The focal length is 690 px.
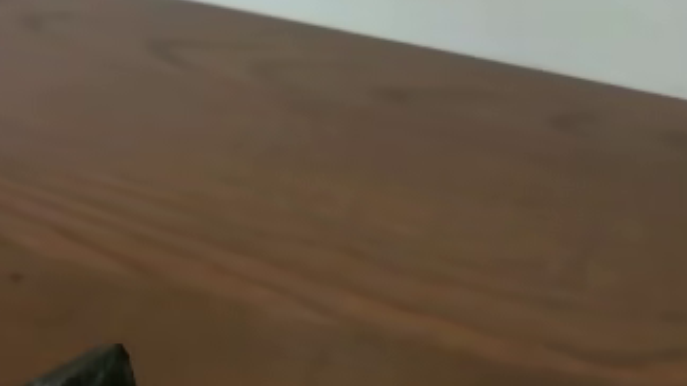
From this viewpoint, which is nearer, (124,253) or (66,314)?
(66,314)

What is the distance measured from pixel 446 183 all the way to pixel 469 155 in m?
0.04

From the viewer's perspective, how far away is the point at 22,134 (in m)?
0.46

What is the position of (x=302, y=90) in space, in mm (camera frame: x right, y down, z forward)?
(-29, -78, 529)

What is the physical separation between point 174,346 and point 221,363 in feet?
0.07

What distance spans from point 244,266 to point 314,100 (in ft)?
0.61

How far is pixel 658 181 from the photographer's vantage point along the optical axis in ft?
1.47

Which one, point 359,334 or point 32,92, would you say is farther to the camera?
point 32,92

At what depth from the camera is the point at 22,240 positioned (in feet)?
1.25

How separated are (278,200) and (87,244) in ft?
0.33

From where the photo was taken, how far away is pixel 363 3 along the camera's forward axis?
60.6 centimetres

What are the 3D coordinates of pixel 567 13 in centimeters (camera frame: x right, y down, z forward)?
(18.7, -15.0, 54.7)

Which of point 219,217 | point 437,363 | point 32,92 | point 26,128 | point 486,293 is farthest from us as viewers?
point 32,92

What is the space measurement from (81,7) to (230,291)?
0.39 meters

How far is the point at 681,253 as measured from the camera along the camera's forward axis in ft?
1.27

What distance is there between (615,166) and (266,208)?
9.48 inches

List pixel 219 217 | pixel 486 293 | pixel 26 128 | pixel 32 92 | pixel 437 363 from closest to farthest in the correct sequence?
1. pixel 437 363
2. pixel 486 293
3. pixel 219 217
4. pixel 26 128
5. pixel 32 92

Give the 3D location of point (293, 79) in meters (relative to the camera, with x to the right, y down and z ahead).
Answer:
(-0.036, -0.088, 0.541)

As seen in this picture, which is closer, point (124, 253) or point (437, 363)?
point (437, 363)

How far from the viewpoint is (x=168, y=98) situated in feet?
1.67

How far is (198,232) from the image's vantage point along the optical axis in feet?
1.27

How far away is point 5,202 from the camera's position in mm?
404

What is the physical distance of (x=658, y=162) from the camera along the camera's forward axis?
46.9 cm
